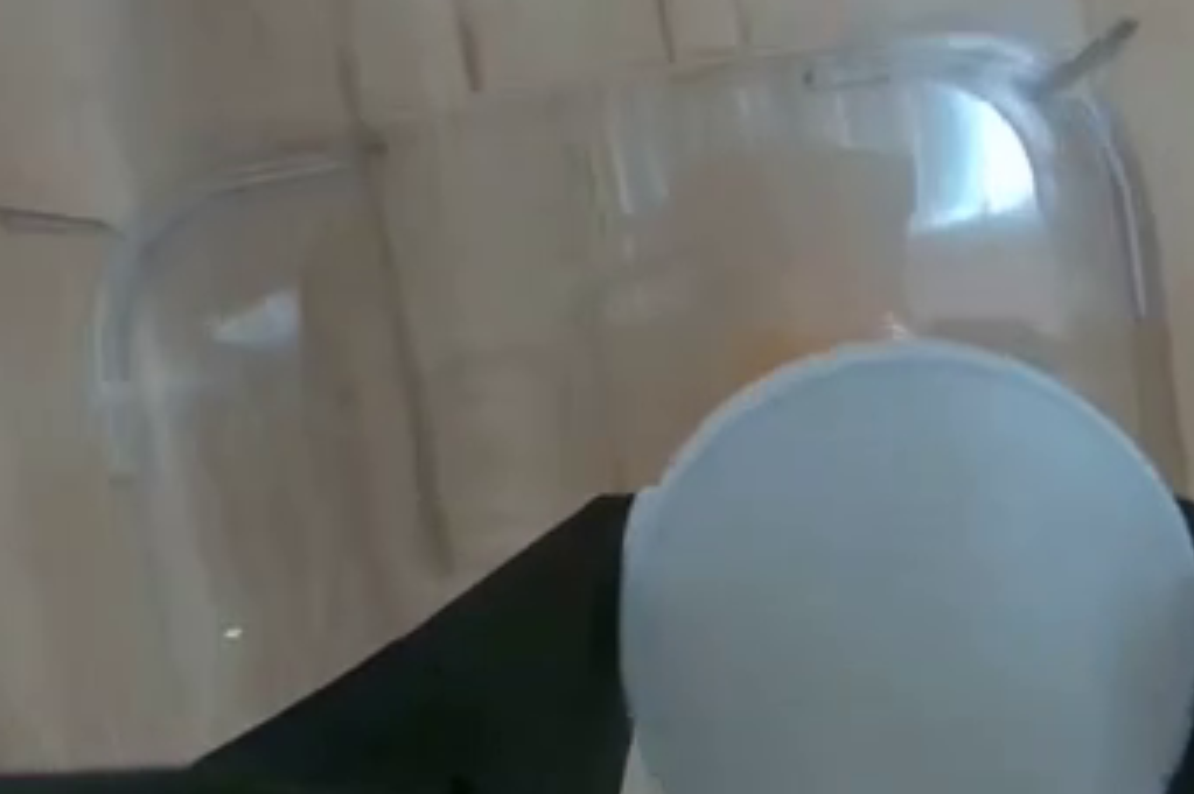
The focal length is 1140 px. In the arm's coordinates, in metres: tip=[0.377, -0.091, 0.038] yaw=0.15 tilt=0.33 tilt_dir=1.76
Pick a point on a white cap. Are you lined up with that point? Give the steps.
White cap: at (915, 606)
Going straight down, the gripper lands at: (841, 538)
Error right in the image ≈ 0.003 m
Error up in the image ≈ 0.001 m
Image right, in the arm's axes = (cos(yaw), sin(yaw)) = (cos(0.15), sin(0.15)) = (0.989, 0.149)
Image up, in the arm's axes = (-sin(yaw), cos(yaw)) = (-0.149, 0.989)
Move = error right × image right + error up × image up = 0.003 × (0.989, 0.149) + 0.001 × (-0.149, 0.989) = (0.003, 0.001) m
Target = tip + move = (0.377, -0.091) + (0.003, 0.001) = (0.380, -0.090) m
Length of the move = √(0.003² + 0.001²) = 0.003 m
Lined up (within 0.02 m)? 0.003 < 0.02, so yes
